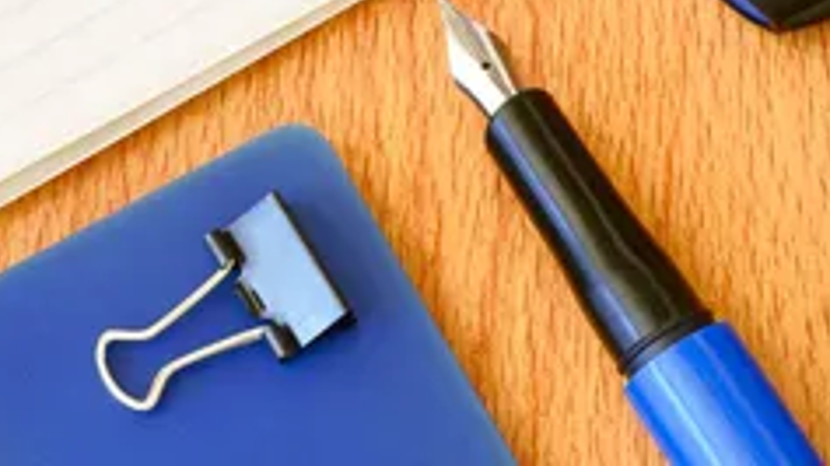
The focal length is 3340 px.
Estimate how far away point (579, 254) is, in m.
0.334
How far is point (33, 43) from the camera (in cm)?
34.4
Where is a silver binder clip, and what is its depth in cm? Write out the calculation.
Position in the image: (260, 289)
Edges: (106, 387), (316, 254)
Size in the image = √((316 − 106)² + (387 − 254)²) = 249 px
Physical size ≈ 2.5 cm
Distance from the camera = focal length × physical size ÷ size in the image = 3340 × 2.5 ÷ 249 = 33.5 cm
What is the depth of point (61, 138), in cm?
34.2
